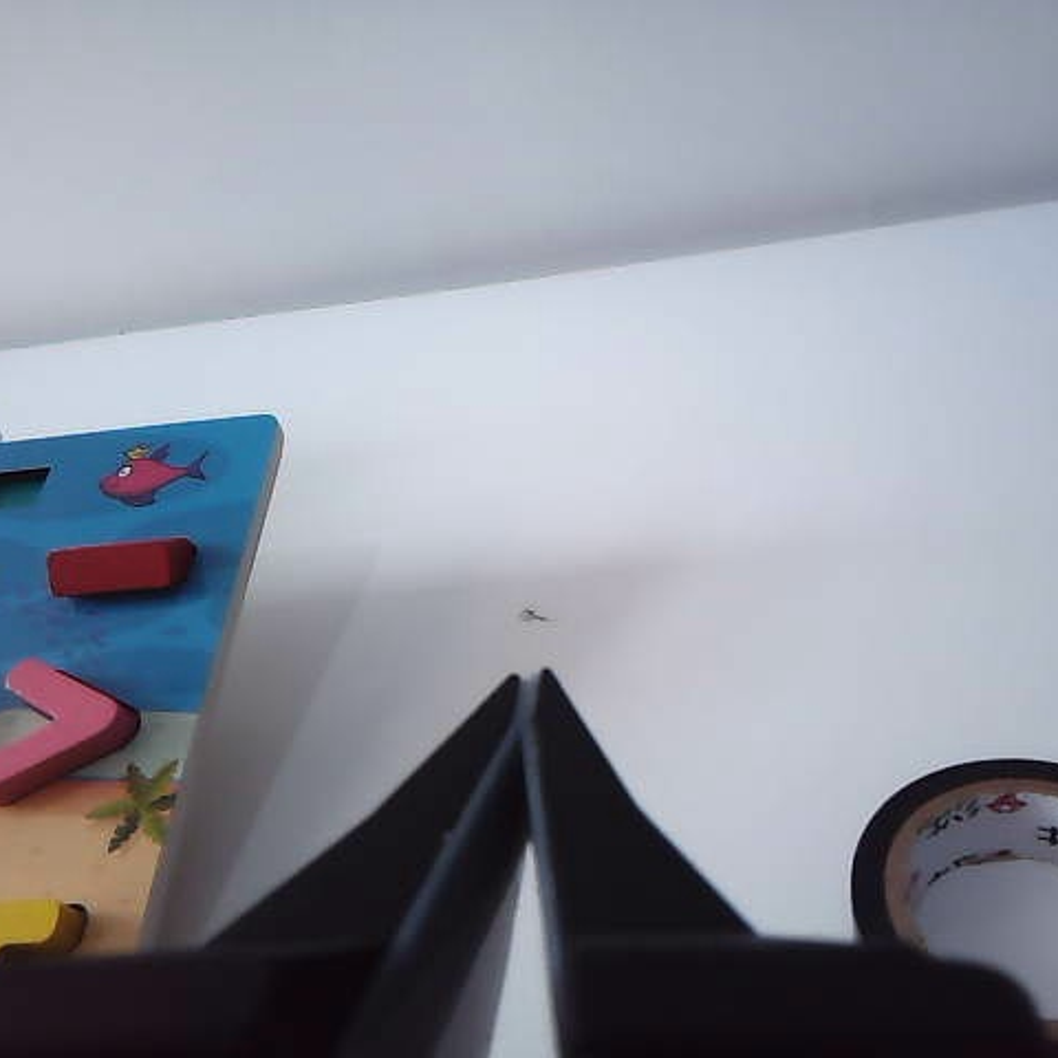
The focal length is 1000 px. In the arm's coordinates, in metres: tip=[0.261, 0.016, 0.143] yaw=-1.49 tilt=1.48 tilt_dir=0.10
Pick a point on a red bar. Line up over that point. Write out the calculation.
Red bar: pixel (117, 567)
Spot straight below the gripper: below the picture
Offset right in the picture ≈ -0.112 m
Offset up in the picture ≈ 0.103 m
Picture right, in the arm's axes = (cos(yaw), sin(yaw)) = (cos(-1.49), sin(-1.49)) = (0.081, -0.997)
Picture up, in the arm's axes = (-sin(yaw), cos(yaw)) = (0.997, 0.081)
Move = offset right × picture right + offset up × picture up = -0.112 × (0.081, -0.997) + 0.103 × (0.997, 0.081) = (0.094, 0.120) m
New position = tip + move = (0.261, 0.016) + (0.094, 0.120) = (0.355, 0.136) m
Distance to move = √(0.094² + 0.120²) = 0.152 m
Lined up before the move (within 0.02 m)? 0.152 ≥ 0.02, so no
